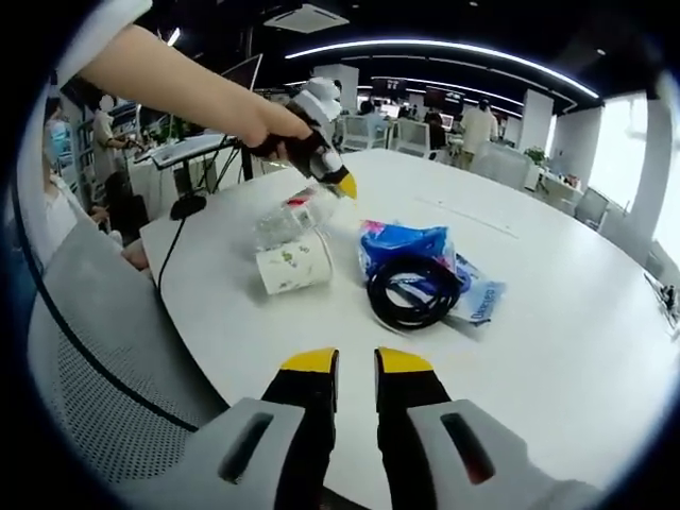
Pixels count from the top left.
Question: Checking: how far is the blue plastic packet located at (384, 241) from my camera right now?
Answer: about 31.4cm

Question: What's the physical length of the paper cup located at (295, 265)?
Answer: about 8.1cm

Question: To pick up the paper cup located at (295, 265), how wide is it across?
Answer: about 5.4cm

